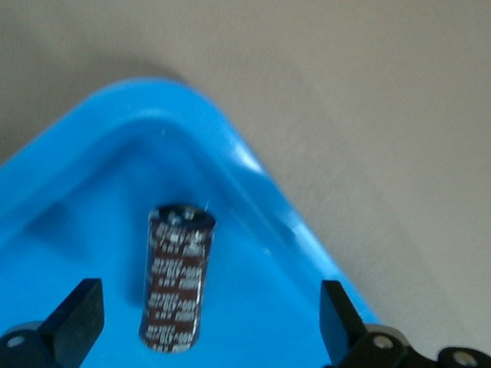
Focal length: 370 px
(1) I'm about to grab the electrolytic capacitor. How wide is it? Give it in centimeters. Leave out the unit.
Solution: 2.5
(2) The electrolytic capacitor — how long is it? Give it in centimeters. Leave out the unit.
Solution: 6.5
